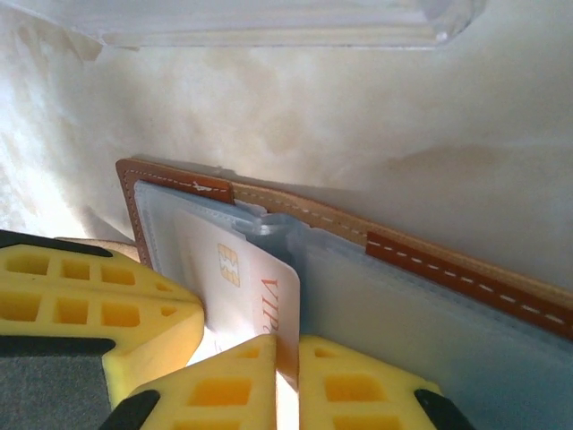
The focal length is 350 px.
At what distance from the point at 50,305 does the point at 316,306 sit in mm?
66

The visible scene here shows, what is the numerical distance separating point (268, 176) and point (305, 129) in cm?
1.8

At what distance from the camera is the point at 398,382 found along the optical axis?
6.7 centimetres

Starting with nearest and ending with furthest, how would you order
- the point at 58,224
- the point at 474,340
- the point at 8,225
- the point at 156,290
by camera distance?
1. the point at 474,340
2. the point at 156,290
3. the point at 58,224
4. the point at 8,225

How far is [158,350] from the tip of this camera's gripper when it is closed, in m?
0.036

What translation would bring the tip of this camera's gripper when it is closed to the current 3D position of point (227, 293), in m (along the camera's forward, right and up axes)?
(0.009, -0.018, 0.014)

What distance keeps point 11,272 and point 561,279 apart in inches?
4.89

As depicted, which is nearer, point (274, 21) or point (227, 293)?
point (274, 21)

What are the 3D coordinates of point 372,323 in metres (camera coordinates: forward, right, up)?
(0.077, 0.019, -0.023)

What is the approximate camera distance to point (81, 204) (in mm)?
173

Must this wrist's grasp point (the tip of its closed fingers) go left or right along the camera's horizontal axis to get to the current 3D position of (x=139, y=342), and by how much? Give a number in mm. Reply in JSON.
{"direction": "left", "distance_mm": 38}

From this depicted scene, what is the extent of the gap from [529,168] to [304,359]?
56mm

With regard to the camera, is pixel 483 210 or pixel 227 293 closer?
pixel 483 210

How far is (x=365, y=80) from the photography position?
68 millimetres

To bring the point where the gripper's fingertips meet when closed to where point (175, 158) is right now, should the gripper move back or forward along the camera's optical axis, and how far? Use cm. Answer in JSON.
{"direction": "forward", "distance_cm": 1.9}

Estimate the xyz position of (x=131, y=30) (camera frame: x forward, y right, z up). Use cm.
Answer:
(10.1, -4.5, 5.4)

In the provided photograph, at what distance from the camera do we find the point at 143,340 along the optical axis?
0.091 m

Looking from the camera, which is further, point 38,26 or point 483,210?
point 38,26

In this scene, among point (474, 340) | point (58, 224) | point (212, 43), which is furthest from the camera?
point (58, 224)

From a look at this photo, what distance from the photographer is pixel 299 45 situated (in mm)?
73

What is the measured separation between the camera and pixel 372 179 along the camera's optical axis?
7.5 centimetres

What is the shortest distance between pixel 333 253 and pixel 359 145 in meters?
0.024

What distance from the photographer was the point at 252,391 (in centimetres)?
6.4

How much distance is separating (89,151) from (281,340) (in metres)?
0.115

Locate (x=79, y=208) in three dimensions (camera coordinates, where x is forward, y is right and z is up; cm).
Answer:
(17.6, -10.4, 0.5)

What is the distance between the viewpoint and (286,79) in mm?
78

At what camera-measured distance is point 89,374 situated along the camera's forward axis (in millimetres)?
81
